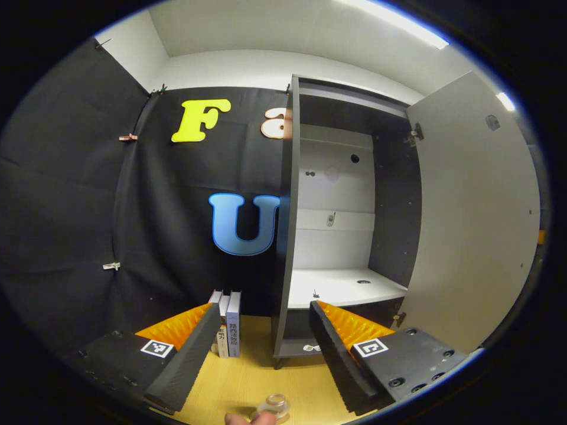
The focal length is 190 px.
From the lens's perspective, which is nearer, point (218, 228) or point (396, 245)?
point (396, 245)

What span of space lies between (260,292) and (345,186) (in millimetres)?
637

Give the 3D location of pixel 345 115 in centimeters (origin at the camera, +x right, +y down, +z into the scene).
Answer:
(20.9, -35.2, 51.2)

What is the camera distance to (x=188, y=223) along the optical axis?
2.475ft

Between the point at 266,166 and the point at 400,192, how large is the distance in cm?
56.0

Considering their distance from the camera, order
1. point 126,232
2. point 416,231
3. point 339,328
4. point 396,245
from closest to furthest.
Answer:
point 339,328 → point 416,231 → point 396,245 → point 126,232

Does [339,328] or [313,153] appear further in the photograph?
[313,153]

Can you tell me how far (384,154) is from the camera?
1.970ft

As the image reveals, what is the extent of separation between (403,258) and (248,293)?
669 millimetres

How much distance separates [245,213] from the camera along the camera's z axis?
79.4cm

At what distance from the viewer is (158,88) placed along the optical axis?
692mm

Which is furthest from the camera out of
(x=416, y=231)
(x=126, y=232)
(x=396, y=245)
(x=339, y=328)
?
(x=126, y=232)

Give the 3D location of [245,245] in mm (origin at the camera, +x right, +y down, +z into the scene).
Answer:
(-159, 160, 787)

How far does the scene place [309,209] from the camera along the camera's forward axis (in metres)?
0.643

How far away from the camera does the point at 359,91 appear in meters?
0.402

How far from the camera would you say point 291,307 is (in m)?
0.373

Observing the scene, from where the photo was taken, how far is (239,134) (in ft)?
2.622

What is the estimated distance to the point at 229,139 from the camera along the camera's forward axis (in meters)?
0.790

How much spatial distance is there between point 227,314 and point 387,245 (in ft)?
1.818

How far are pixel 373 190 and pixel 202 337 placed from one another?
744 mm

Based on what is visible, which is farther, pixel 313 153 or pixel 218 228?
pixel 218 228

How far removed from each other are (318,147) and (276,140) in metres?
0.254

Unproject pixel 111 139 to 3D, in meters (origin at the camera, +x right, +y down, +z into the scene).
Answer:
(-0.750, -0.382, 0.513)
